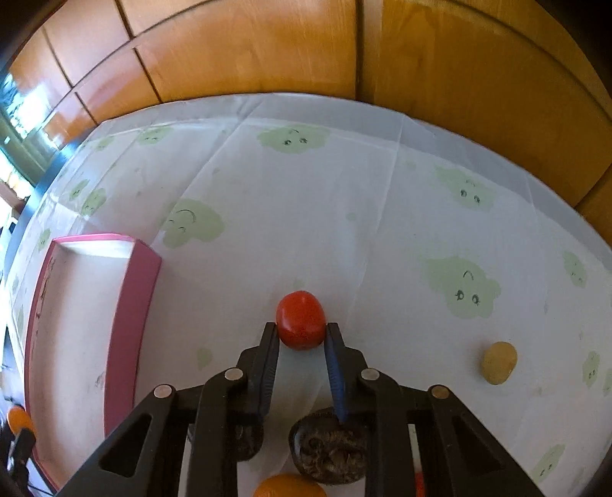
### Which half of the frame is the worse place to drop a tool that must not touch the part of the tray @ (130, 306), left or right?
left

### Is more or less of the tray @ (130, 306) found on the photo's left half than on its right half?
more

